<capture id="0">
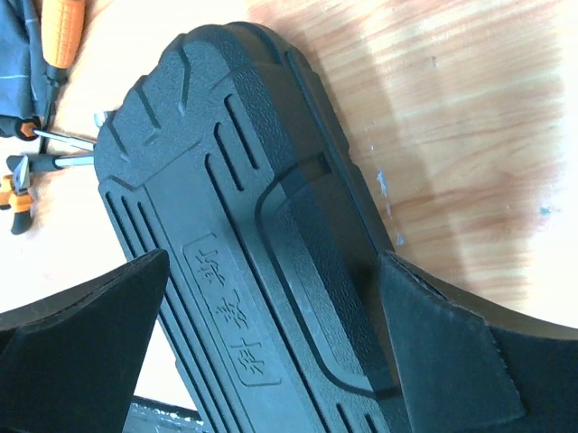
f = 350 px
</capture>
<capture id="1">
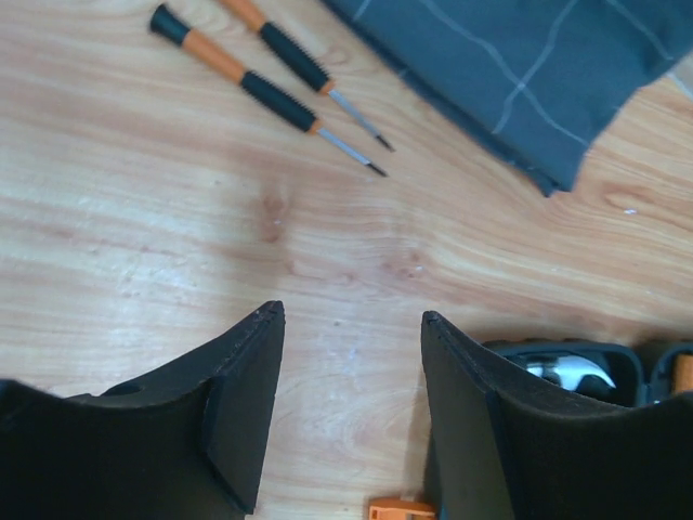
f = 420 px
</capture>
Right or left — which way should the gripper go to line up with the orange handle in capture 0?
left
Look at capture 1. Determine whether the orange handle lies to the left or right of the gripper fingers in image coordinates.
left
